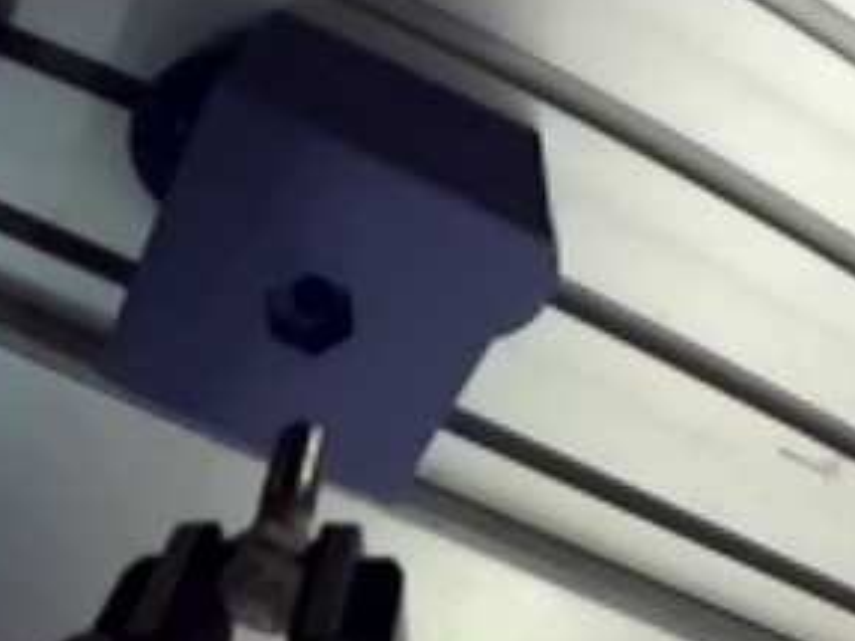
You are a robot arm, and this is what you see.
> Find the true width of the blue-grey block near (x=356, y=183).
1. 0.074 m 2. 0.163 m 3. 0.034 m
1. 0.074 m
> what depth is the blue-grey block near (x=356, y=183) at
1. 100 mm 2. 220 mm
2. 220 mm
